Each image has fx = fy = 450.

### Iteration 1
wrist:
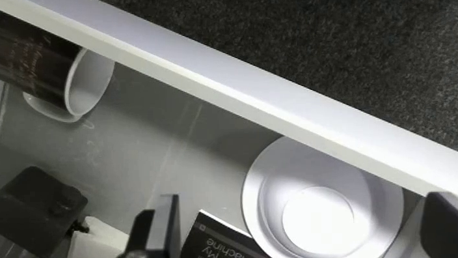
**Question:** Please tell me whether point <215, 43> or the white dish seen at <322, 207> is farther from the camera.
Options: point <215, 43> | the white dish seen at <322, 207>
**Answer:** point <215, 43>

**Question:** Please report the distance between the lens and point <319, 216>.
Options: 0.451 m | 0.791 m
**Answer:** 0.451 m

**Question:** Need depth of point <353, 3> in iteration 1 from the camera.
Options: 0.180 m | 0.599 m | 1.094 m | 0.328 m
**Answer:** 1.094 m


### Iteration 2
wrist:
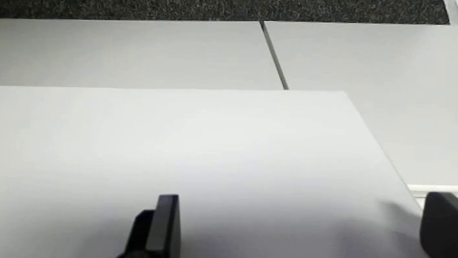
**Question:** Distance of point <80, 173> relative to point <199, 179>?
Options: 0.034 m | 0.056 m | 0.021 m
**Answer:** 0.056 m

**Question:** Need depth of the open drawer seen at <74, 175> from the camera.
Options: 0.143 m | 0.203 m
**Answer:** 0.203 m

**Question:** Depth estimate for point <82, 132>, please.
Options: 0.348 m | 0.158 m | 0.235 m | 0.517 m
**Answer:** 0.235 m

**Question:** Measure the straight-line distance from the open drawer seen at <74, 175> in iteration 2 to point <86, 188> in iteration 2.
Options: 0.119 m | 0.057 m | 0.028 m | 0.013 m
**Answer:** 0.013 m

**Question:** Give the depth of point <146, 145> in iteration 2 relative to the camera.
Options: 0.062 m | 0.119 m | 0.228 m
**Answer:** 0.228 m

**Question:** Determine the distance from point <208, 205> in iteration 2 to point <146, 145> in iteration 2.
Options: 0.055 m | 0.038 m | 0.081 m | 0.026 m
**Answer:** 0.055 m

